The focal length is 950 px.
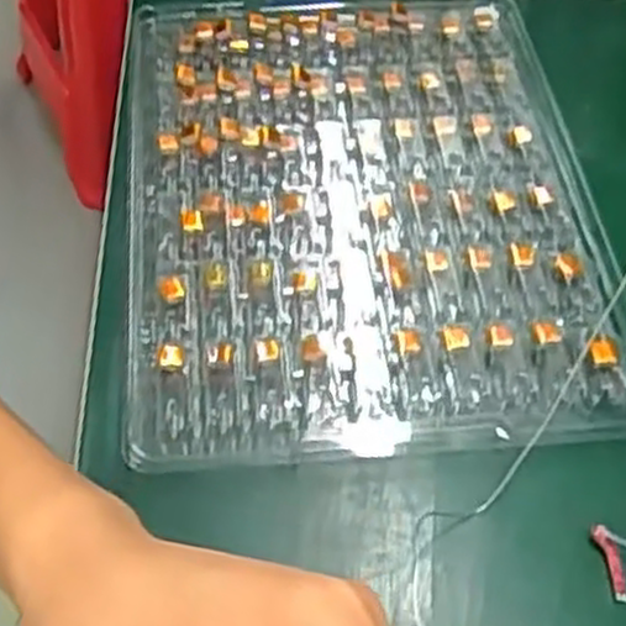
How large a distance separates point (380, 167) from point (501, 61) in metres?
0.095

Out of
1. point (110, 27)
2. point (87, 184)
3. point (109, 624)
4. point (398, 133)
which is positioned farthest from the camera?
point (87, 184)

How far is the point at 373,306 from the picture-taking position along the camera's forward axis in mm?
378

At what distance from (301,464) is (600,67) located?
10.85 inches

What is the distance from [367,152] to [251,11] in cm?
10.6

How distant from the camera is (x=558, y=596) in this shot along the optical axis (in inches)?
12.54

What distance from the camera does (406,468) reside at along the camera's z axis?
13.34 inches

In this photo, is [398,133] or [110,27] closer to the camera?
[398,133]

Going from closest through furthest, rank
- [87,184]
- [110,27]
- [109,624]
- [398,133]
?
[109,624]
[398,133]
[110,27]
[87,184]

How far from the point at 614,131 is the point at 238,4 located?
197mm

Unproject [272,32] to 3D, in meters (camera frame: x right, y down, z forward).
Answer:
(-0.020, -0.140, 0.475)

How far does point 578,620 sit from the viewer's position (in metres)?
0.314

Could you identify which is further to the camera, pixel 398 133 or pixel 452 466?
pixel 398 133

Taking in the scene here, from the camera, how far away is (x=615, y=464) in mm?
342

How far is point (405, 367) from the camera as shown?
0.361m

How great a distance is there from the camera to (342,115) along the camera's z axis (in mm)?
448

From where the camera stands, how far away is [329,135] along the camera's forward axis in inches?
17.19

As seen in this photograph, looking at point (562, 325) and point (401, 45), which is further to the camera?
point (401, 45)

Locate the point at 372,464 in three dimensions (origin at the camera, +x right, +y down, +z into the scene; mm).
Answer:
(21, 54, 338)

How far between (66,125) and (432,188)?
1063 mm

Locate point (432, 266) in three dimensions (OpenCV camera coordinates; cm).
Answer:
(4.9, -1.9, 39.0)

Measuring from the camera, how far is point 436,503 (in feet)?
1.093
